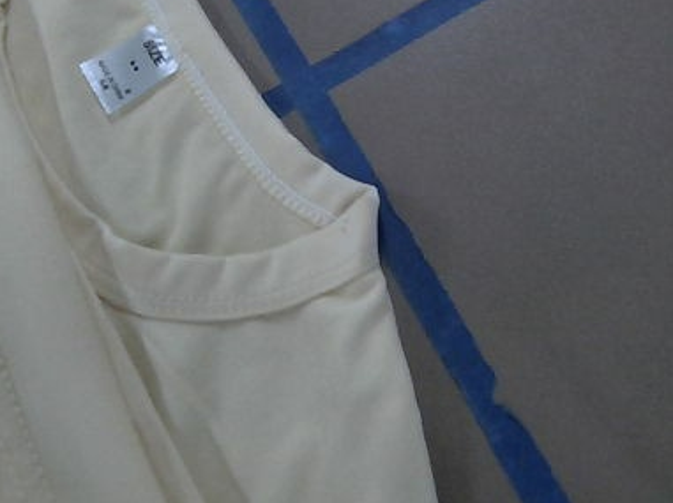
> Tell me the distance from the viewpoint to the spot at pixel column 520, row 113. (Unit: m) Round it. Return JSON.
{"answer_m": 0.22}
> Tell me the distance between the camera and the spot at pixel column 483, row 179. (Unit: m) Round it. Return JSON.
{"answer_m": 0.22}
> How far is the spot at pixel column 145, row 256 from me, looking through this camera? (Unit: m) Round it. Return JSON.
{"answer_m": 0.22}
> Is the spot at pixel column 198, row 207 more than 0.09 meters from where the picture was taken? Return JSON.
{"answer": true}
